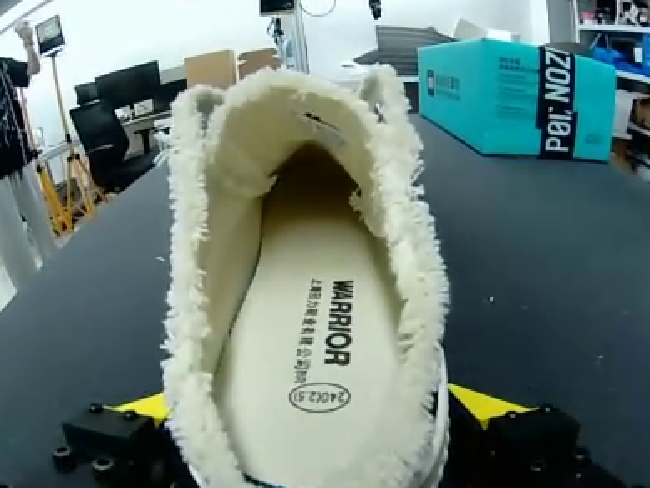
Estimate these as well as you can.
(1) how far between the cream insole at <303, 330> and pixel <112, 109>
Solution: 2831 mm
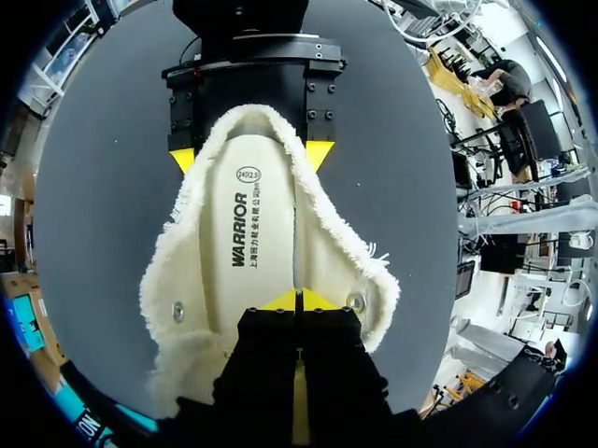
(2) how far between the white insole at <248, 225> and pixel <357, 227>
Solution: 97 mm
